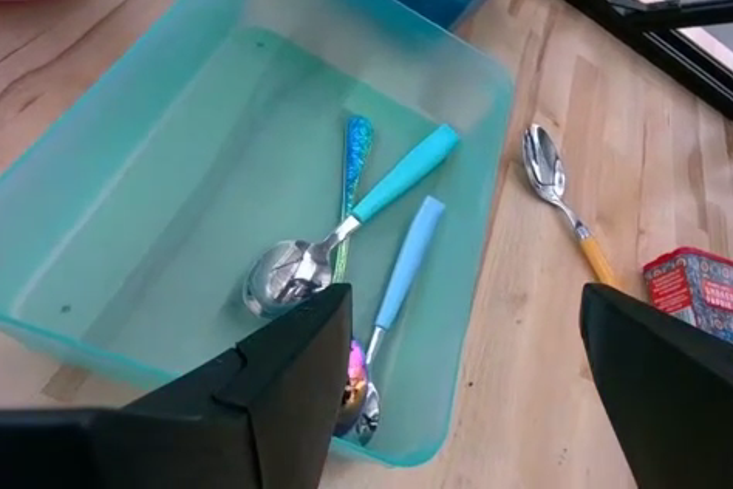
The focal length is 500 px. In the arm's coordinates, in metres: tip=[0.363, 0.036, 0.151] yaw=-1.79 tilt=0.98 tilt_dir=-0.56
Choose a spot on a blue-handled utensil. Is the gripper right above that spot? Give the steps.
Blue-handled utensil: at (291, 270)
Spot straight below the gripper: (291, 419)
Gap right in the image ≈ -0.014 m
Gap up in the image ≈ 0.067 m
Image right, in the arm's axes = (cos(yaw), sin(yaw)) = (cos(-1.79), sin(-1.79)) = (-0.217, -0.976)
Image up, in the arm's axes = (-sin(yaw), cos(yaw)) = (0.976, -0.217)
Move = gap right · image right + gap up · image up = -0.014 · (-0.217, -0.976) + 0.067 · (0.976, -0.217) = (0.068, -0.001) m
Target = tip + move = (0.363, 0.036) + (0.068, -0.001) = (0.431, 0.035) m
Length of the move = √(0.068² + (-0.001)²) = 0.068 m
Lined up (within 0.02 m)? 0.068 ≥ 0.02, so no
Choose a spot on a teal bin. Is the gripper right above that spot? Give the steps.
Teal bin: at (96, 256)
Spot straight below the gripper: (291, 419)
Gap right in the image ≈ -0.101 m
Gap up in the image ≈ 0.064 m
Image right, in the arm's axes = (cos(yaw), sin(yaw)) = (cos(-1.79), sin(-1.79)) = (-0.217, -0.976)
Image up, in the arm's axes = (-sin(yaw), cos(yaw)) = (0.976, -0.217)
Move = gap right · image right + gap up · image up = -0.101 · (-0.217, -0.976) + 0.064 · (0.976, -0.217) = (0.084, 0.085) m
Target = tip + move = (0.363, 0.036) + (0.084, 0.085) = (0.447, 0.121) m
Length of the move = √(0.084² + 0.085²) = 0.120 m
Lined up (within 0.02 m)? 0.120 ≥ 0.02, so no
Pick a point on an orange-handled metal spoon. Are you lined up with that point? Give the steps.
Orange-handled metal spoon: at (542, 161)
Spot straight below the gripper: (291, 419)
Gap right in the image ≈ 0.162 m
Gap up in the image ≈ 0.196 m
Image right, in the arm's axes = (cos(yaw), sin(yaw)) = (cos(-1.79), sin(-1.79)) = (-0.217, -0.976)
Image up, in the arm's axes = (-sin(yaw), cos(yaw)) = (0.976, -0.217)
Move = gap right · image right + gap up · image up = 0.162 · (-0.217, -0.976) + 0.196 · (0.976, -0.217) = (0.156, -0.201) m
Target = tip + move = (0.363, 0.036) + (0.156, -0.201) = (0.519, -0.165) m
Length of the move = √(0.156² + (-0.201)²) = 0.254 m
Lined up (within 0.02 m)? 0.254 ≥ 0.02, so no
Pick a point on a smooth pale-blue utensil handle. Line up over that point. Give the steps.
Smooth pale-blue utensil handle: at (429, 153)
Spot straight below the gripper: (291, 419)
Gap right in the image ≈ 0.068 m
Gap up in the image ≈ 0.175 m
Image right, in the arm's axes = (cos(yaw), sin(yaw)) = (cos(-1.79), sin(-1.79)) = (-0.217, -0.976)
Image up, in the arm's axes = (-sin(yaw), cos(yaw)) = (0.976, -0.217)
Move = gap right · image right + gap up · image up = 0.068 · (-0.217, -0.976) + 0.175 · (0.976, -0.217) = (0.156, -0.104) m
Target = tip + move = (0.363, 0.036) + (0.156, -0.104) = (0.519, -0.068) m
Length of the move = √(0.156² + (-0.104)²) = 0.187 m
Lined up before moving (within 0.02 m)? 0.187 ≥ 0.02, so no
